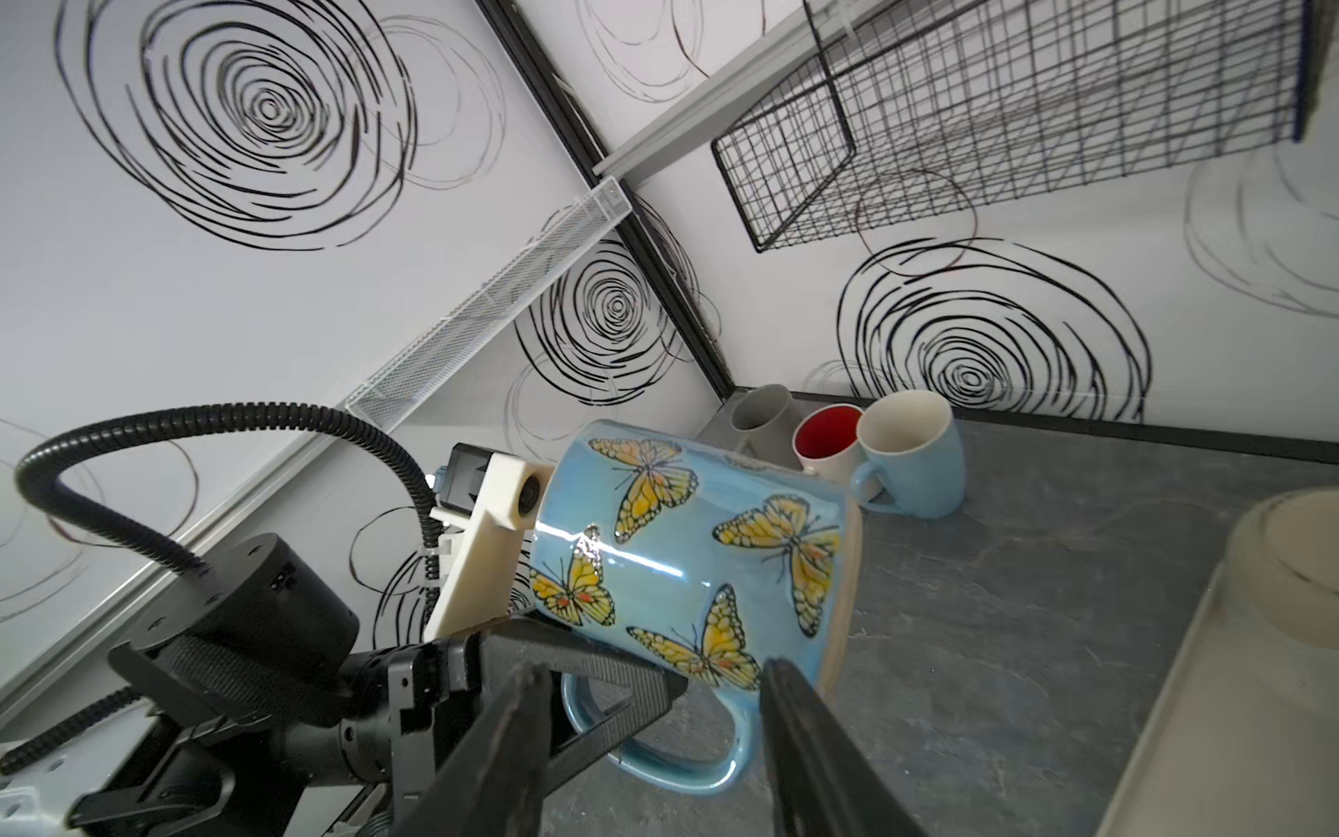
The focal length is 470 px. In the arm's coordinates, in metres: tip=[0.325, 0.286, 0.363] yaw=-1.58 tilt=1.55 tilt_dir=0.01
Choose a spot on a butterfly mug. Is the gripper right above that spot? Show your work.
Butterfly mug: pixel (694, 553)
Spot straight below the gripper: below the picture
Error right in the picture ≈ -0.001 m
Error up in the picture ≈ 0.060 m
Picture right, in the arm's axes = (cos(yaw), sin(yaw)) = (cos(-1.58), sin(-1.58)) = (-0.009, -1.000)
Picture up, in the arm's axes = (-sin(yaw), cos(yaw)) = (1.000, -0.009)
Move = error right × picture right + error up × picture up = -0.001 × (-0.009, -1.000) + 0.060 × (1.000, -0.009) = (0.060, 0.000) m
Goal = tip + move = (0.325, 0.286) + (0.060, 0.000) = (0.385, 0.286) m
Distance to move = √(0.060² + 0.000²) = 0.060 m
Lined up (within 0.02 m)? 0.060 ≥ 0.02, so no
